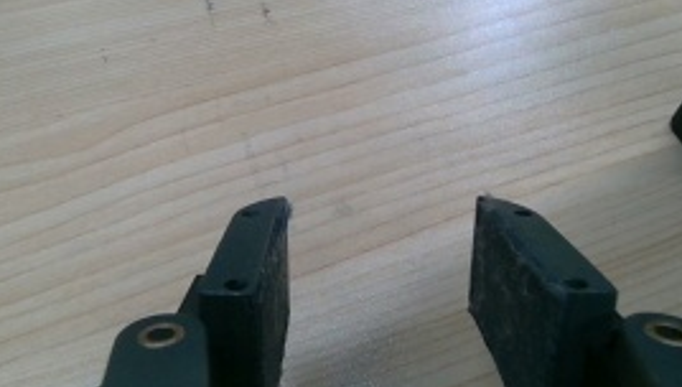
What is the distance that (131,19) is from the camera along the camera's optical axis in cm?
22.1

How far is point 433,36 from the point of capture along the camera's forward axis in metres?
0.206

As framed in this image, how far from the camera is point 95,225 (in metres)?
0.160

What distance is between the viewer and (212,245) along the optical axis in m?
0.154

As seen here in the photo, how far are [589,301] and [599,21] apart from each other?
0.553ft

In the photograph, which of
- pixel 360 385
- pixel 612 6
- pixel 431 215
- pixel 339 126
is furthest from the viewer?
pixel 612 6

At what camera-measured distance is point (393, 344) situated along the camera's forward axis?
134 mm

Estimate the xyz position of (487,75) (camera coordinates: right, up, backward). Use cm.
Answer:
(5.0, 4.1, -19.2)

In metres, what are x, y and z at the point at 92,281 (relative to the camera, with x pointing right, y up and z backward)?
(-0.068, -0.024, -0.148)

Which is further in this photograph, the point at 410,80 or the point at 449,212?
the point at 410,80

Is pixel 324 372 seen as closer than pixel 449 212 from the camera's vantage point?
Yes

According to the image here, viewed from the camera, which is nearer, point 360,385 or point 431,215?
point 360,385

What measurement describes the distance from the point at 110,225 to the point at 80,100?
59 mm

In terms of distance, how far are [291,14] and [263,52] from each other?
0.024 m

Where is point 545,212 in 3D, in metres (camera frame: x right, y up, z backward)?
(0.057, -0.005, -0.157)

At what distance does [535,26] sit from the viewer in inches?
8.16

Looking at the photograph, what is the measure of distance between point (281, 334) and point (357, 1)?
16.5 cm

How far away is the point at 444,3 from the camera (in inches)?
8.60

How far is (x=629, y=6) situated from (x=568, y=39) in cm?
3.3

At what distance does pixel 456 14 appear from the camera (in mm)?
214

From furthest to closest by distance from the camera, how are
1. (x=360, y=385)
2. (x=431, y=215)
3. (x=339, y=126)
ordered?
(x=339, y=126)
(x=431, y=215)
(x=360, y=385)

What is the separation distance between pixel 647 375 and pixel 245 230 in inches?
2.35

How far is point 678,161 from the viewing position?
16.6cm
